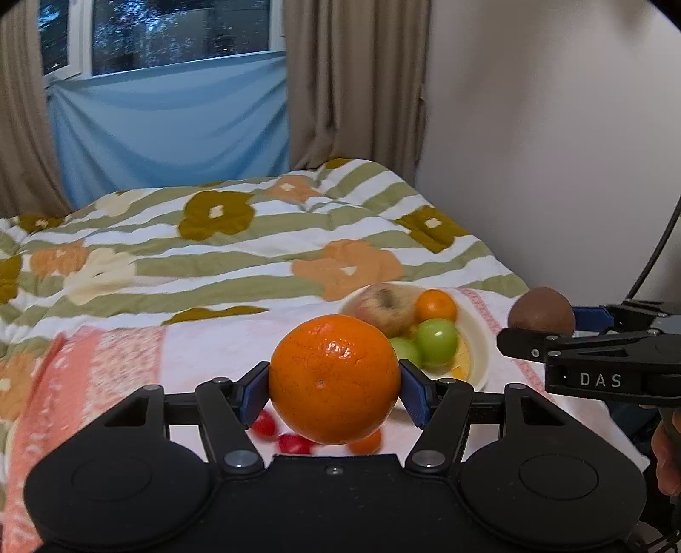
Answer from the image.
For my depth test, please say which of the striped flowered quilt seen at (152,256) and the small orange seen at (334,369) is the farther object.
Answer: I'd go with the striped flowered quilt.
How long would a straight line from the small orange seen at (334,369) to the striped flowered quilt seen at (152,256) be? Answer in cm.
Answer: That's roughly 83.7 cm.
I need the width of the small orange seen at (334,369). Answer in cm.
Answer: That'd be about 5.6 cm.
